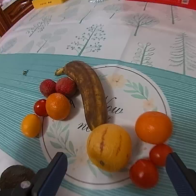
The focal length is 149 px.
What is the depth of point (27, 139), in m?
0.209
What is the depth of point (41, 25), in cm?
38.3
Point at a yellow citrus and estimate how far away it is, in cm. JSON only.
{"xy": [31, 125], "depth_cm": 19.2}
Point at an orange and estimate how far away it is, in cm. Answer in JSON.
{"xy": [153, 127], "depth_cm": 16.3}
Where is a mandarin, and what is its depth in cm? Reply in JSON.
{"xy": [57, 106], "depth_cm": 19.4}
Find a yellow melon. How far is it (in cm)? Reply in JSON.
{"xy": [109, 147], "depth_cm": 14.3}
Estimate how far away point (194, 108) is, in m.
0.208
